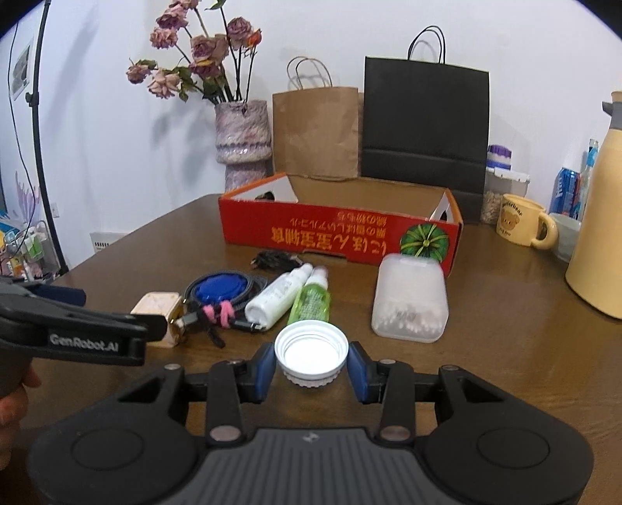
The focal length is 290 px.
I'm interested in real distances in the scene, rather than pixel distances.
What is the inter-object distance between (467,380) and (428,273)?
0.186 m

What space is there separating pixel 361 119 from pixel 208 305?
52.2cm

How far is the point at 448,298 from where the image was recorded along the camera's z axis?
290 millimetres

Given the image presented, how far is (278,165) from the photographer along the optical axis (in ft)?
2.137

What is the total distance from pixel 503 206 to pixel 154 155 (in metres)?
0.974

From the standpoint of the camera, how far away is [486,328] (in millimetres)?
244

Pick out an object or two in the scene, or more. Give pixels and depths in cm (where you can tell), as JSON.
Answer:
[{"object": "counter", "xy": [505, 350], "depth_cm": 21.5}, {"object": "green bottle", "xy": [311, 301], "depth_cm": 23.6}, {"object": "white cap", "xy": [311, 354], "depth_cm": 14.3}, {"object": "open red cardboard box", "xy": [338, 233], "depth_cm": 35.2}, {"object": "white bottle", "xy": [278, 297], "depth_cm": 25.2}, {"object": "clear swab case", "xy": [410, 297]}]

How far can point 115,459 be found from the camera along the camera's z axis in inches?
1.53

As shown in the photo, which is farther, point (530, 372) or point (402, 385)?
point (530, 372)

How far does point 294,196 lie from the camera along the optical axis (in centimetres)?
58.4

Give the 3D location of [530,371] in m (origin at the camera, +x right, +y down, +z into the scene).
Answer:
(0.190, 0.079, 0.188)

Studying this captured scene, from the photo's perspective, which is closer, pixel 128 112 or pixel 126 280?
pixel 126 280

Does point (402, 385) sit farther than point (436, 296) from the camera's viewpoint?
No

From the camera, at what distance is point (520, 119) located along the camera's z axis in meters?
0.466

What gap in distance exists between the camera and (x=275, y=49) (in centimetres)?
54.3

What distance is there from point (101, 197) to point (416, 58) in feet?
3.944

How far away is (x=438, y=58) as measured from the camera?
0.461 meters

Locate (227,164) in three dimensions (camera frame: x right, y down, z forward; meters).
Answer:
(-0.193, -0.267, 0.604)
